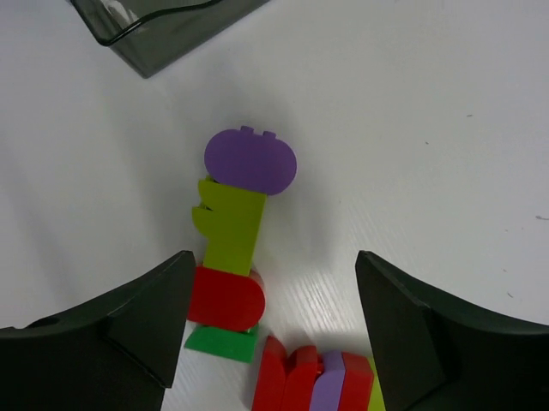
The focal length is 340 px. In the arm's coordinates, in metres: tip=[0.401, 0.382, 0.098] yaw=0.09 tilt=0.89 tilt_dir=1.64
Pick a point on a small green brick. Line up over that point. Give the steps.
Small green brick: at (223, 341)
Where the gripper would land: (271, 241)
Error right in the picture: about -0.033 m
Error up in the picture: about -0.065 m
Picture right, in the arm's axes = (cos(yaw), sin(yaw)) = (cos(0.09), sin(0.09)) = (0.996, 0.090)
Picture up, in the arm's axes = (-sin(yaw), cos(yaw)) = (-0.090, 0.996)
Move = error right * picture right + error up * picture up = -0.033 * (0.996, 0.090) + (-0.065) * (-0.090, 0.996) = (-0.027, -0.068) m
New position = tip + move = (0.401, 0.382) + (-0.027, -0.068) = (0.374, 0.314) m
Distance to move = sqrt((-0.027)^2 + (-0.068)^2) = 0.073 m
Lined up already (within 0.02 m)? 0.073 >= 0.02, so no
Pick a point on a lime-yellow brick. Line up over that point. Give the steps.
Lime-yellow brick: at (232, 227)
Where the gripper would land: (271, 241)
Error right in the picture: about -0.027 m
Error up in the picture: about 0.011 m
Picture right, in the arm's axes = (cos(yaw), sin(yaw)) = (cos(0.09), sin(0.09)) = (0.996, 0.090)
Picture up, in the arm's axes = (-sin(yaw), cos(yaw)) = (-0.090, 0.996)
Move = error right * picture right + error up * picture up = -0.027 * (0.996, 0.090) + 0.011 * (-0.090, 0.996) = (-0.028, 0.009) m
New position = tip + move = (0.401, 0.382) + (-0.028, 0.009) = (0.373, 0.391) m
Distance to move = sqrt((-0.028)^2 + 0.009^2) = 0.029 m
Lined up already (within 0.02 m)? 0.029 >= 0.02, so no
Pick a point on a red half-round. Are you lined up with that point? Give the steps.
Red half-round: at (225, 297)
Where the gripper would land: (271, 241)
Error right in the picture: about -0.031 m
Error up in the picture: about -0.036 m
Picture right, in the arm's axes = (cos(yaw), sin(yaw)) = (cos(0.09), sin(0.09)) = (0.996, 0.090)
Picture up, in the arm's axes = (-sin(yaw), cos(yaw)) = (-0.090, 0.996)
Move = error right * picture right + error up * picture up = -0.031 * (0.996, 0.090) + (-0.036) * (-0.090, 0.996) = (-0.028, -0.039) m
New position = tip + move = (0.401, 0.382) + (-0.028, -0.039) = (0.373, 0.343) m
Distance to move = sqrt((-0.028)^2 + (-0.039)^2) = 0.048 m
Lined up (within 0.02 m)? 0.048 >= 0.02, so no
